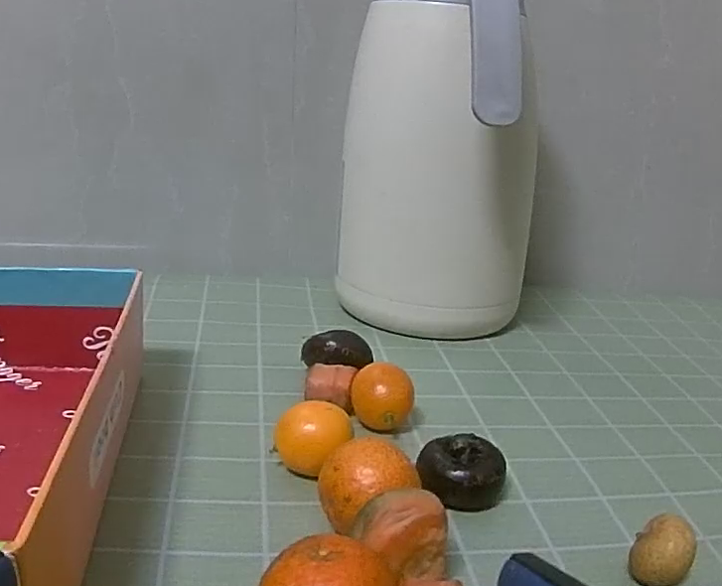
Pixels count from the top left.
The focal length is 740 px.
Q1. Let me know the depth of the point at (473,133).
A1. About 0.429 m.

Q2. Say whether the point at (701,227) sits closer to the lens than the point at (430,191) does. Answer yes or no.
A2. No.

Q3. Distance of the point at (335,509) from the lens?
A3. About 0.255 m.

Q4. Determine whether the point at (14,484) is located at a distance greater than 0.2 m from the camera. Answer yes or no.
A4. Yes.

